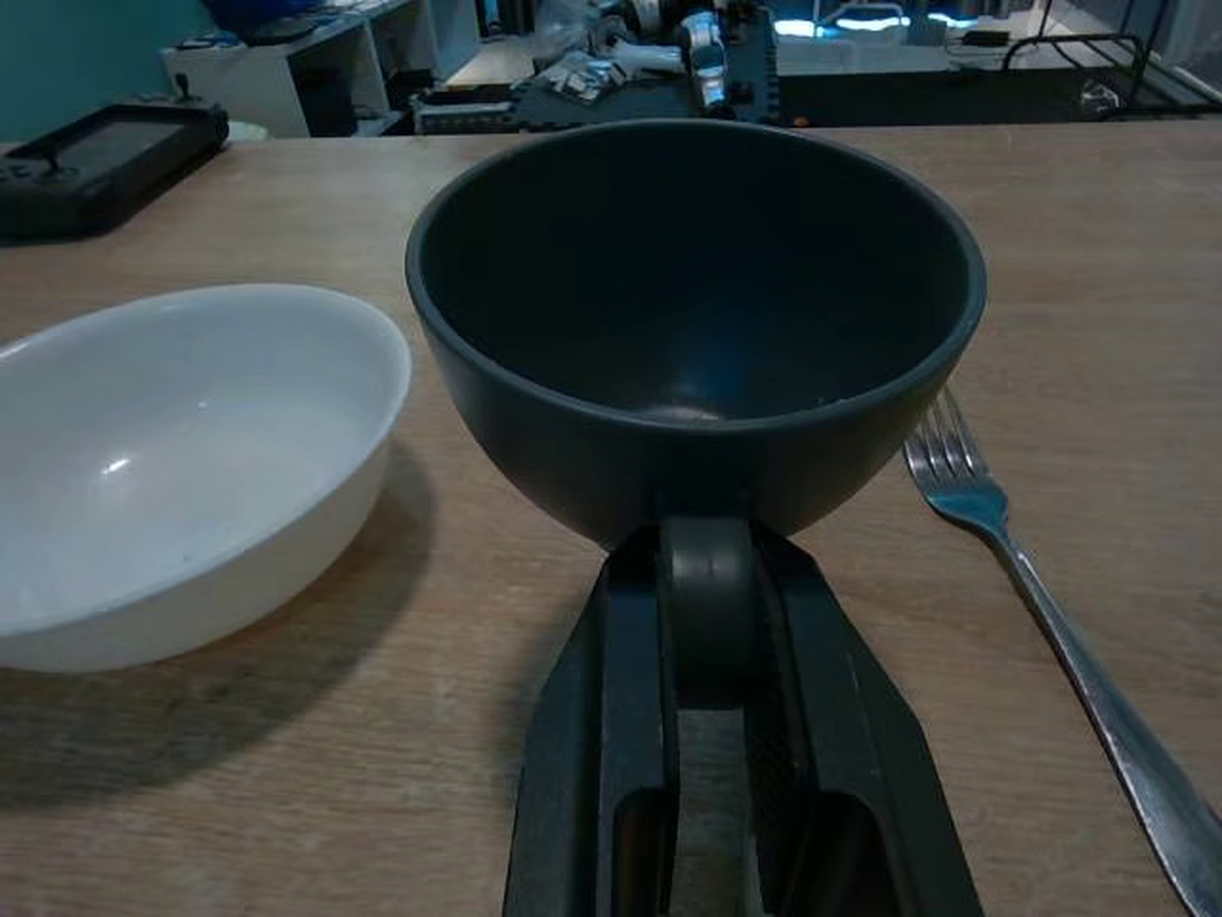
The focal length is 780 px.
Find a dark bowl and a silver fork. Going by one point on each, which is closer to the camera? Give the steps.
Dark bowl: at (684, 316), depth: about 16.6 cm
Silver fork: at (944, 457), depth: about 23.1 cm
Comparison: 16.6 < 23.1
Answer: dark bowl
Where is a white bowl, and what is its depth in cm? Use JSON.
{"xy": [197, 434], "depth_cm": 24.9}
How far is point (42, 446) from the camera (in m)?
0.24
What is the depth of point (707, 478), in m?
0.10
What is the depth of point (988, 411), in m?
0.25
